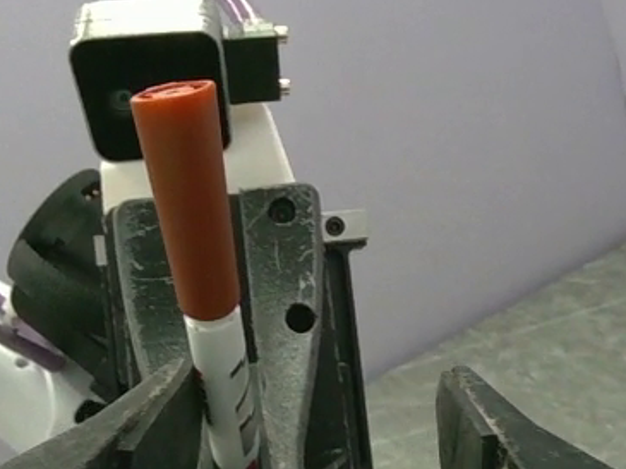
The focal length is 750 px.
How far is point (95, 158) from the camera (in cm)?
70.9
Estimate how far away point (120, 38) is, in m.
0.202
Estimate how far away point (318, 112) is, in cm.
77.1
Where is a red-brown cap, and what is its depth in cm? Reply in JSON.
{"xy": [174, 110], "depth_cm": 10.7}
